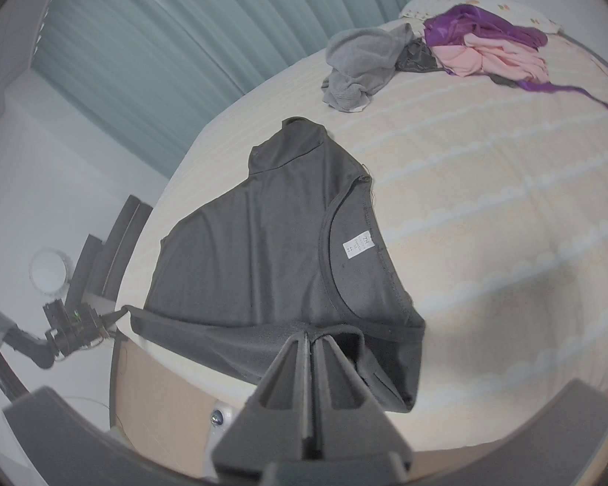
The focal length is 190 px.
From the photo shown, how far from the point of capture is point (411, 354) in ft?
0.42

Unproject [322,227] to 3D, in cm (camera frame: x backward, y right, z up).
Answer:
(-23.1, 2.3, 1.9)

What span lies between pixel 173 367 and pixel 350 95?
59.0 centimetres

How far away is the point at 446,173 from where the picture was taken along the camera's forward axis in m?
0.18

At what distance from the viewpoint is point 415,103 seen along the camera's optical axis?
0.800 feet

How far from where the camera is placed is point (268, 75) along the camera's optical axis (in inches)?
45.44

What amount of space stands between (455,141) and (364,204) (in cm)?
14.9

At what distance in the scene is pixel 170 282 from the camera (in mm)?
390

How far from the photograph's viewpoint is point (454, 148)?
0.594ft

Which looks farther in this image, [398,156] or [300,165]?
[300,165]

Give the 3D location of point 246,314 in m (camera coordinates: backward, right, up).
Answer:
(-0.234, -0.074, -0.092)

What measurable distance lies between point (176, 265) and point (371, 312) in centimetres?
43.6

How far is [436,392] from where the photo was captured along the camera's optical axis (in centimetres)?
10.8

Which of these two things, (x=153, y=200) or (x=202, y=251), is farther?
(x=153, y=200)

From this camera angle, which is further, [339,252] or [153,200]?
[153,200]

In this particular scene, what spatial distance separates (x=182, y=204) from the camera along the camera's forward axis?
1.896 ft

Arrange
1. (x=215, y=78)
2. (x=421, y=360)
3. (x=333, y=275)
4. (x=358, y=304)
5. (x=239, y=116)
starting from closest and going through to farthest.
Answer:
(x=421, y=360) < (x=358, y=304) < (x=333, y=275) < (x=239, y=116) < (x=215, y=78)

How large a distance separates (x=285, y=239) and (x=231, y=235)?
0.416 feet

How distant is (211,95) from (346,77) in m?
1.64

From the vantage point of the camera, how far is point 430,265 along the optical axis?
0.505ft

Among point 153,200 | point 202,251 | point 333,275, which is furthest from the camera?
point 153,200

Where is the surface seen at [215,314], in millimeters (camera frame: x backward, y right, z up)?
(-265, -132, -108)

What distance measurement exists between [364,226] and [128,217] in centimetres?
258.4
